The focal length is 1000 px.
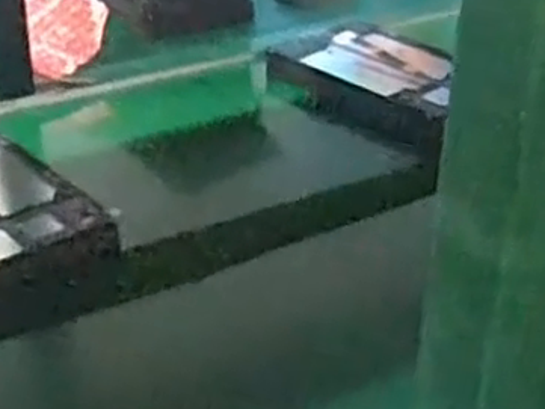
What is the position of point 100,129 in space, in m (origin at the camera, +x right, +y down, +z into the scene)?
(-0.188, -0.083, 1.116)

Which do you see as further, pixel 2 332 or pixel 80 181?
pixel 80 181

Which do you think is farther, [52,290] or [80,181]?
[80,181]

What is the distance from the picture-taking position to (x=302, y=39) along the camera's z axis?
3.763 ft

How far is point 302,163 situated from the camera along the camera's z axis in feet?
4.165

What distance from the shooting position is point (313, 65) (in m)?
1.078

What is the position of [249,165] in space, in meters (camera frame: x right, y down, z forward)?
(-0.028, -0.049, 1.260)

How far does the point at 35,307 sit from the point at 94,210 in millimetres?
91

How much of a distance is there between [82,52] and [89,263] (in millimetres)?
356

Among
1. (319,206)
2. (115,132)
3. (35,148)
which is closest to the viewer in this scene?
(319,206)

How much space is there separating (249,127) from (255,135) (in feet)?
0.041

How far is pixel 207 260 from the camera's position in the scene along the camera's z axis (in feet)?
2.741

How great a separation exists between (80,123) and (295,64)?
0.788 ft

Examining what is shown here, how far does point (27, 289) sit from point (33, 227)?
0.168 feet

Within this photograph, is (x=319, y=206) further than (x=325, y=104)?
No

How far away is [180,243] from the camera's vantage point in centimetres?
82.7

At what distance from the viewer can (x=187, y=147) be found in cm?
121.0

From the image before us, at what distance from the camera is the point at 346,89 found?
107.7 centimetres

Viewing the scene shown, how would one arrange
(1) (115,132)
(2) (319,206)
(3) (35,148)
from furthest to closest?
1. (1) (115,132)
2. (3) (35,148)
3. (2) (319,206)

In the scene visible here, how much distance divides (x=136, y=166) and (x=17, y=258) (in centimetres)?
41.3

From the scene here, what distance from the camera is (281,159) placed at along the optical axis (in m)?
1.266

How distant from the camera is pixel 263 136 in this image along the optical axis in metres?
1.255

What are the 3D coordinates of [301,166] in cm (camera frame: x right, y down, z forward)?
(3.7, -4.8, 127.1)
